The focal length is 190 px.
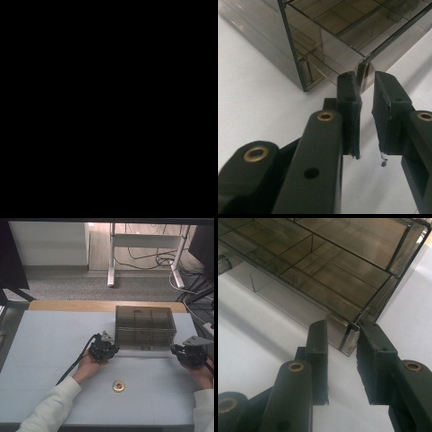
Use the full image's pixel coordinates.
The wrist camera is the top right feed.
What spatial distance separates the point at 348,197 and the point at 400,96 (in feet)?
0.239

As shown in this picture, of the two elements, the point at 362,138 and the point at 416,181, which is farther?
the point at 362,138

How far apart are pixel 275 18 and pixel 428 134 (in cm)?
9.0

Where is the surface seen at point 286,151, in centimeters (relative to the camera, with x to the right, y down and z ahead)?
(-1.4, 1.6, 7.5)

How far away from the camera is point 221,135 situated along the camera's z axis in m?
0.144

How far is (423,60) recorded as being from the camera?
16.4 cm

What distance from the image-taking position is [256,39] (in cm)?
15.5

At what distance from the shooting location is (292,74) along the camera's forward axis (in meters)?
0.143

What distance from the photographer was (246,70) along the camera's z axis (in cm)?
16.9

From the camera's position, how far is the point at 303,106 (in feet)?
0.491

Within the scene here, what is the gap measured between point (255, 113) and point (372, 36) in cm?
12.1

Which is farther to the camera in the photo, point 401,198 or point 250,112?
point 250,112

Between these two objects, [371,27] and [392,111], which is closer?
[392,111]

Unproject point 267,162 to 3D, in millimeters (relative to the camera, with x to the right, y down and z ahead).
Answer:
(-17, 17, 61)

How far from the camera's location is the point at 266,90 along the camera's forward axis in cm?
15.9

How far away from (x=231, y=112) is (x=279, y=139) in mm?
43

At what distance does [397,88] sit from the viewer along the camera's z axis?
86 mm
